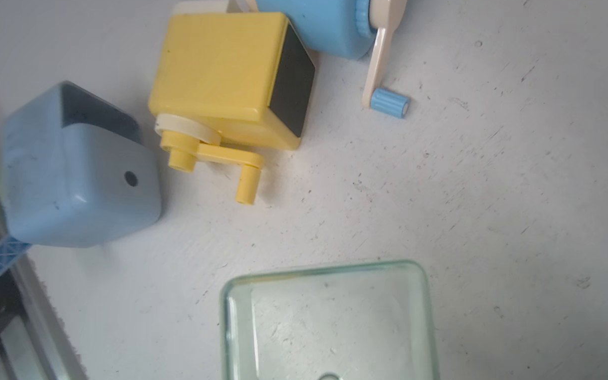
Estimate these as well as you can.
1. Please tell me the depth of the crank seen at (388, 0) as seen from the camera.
~6.4 in.
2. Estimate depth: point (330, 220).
~7.3 in.
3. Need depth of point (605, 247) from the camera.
~5.7 in.
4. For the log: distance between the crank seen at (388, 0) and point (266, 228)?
~4.9 in.
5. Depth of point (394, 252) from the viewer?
~6.7 in.
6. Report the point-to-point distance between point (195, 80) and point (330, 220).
~3.8 in.
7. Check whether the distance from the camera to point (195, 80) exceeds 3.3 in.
Yes.
